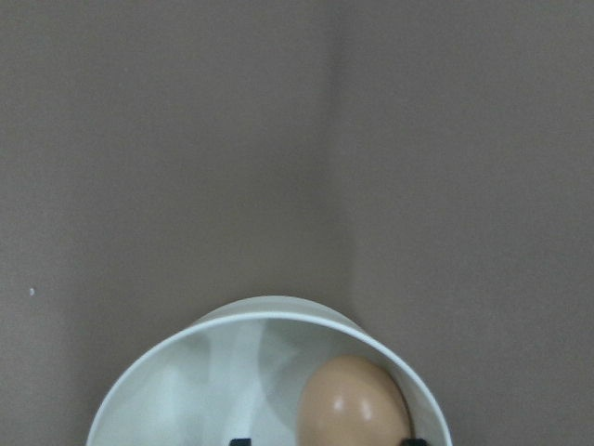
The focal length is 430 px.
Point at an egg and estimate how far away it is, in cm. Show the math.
Location: (351, 404)
Endpoints: (301, 400), (403, 400)
Size in pixels = 403 − 301 = 102 px
Physical size ≈ 3.7 cm
Distance from the camera = focal length × physical size ÷ size in pixels = 430 × 3.7 ÷ 102 = 15.6 cm
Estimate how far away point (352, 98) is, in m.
0.161
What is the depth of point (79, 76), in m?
0.157
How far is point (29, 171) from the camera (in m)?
0.164
